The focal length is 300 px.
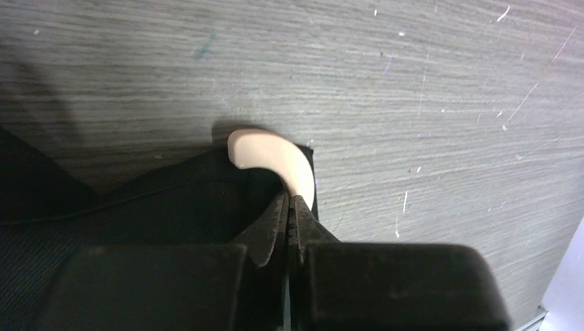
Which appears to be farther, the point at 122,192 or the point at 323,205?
the point at 323,205

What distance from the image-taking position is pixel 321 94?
0.15 meters

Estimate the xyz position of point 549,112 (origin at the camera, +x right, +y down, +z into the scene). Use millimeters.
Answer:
(231, -50, 263)

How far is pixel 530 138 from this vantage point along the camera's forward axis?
0.867ft

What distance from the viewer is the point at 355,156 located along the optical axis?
0.567 ft

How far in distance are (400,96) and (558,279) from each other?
1.666 feet

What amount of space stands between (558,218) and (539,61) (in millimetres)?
246

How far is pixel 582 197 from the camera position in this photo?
1.254ft

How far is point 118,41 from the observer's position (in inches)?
4.05

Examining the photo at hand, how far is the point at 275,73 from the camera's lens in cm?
13.3

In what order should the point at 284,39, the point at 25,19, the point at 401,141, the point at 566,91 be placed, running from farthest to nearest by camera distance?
the point at 566,91 → the point at 401,141 → the point at 284,39 → the point at 25,19

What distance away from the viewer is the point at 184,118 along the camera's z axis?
12.2 centimetres

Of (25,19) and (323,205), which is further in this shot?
(323,205)

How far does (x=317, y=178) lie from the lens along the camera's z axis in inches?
6.51

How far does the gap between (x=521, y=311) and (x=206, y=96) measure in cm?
53.5

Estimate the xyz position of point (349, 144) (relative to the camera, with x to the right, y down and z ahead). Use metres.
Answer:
(0.033, -0.013, 0.168)

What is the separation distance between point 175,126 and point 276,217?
0.185 feet

